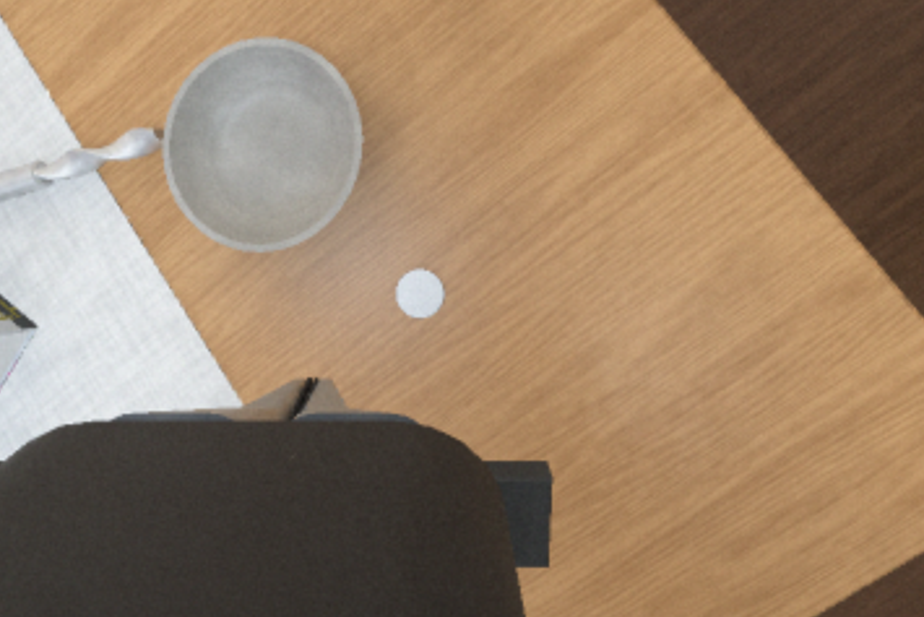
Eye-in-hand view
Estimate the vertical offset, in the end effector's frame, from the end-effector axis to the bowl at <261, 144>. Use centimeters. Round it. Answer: 5 up
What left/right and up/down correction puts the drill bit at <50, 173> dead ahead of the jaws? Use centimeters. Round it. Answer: 14 to the left, then 4 up
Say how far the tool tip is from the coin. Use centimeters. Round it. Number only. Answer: 11
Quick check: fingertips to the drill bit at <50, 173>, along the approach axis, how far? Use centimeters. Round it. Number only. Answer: 14
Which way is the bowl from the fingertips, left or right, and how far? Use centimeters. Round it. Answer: 4 to the left
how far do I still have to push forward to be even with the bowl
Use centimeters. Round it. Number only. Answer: 13
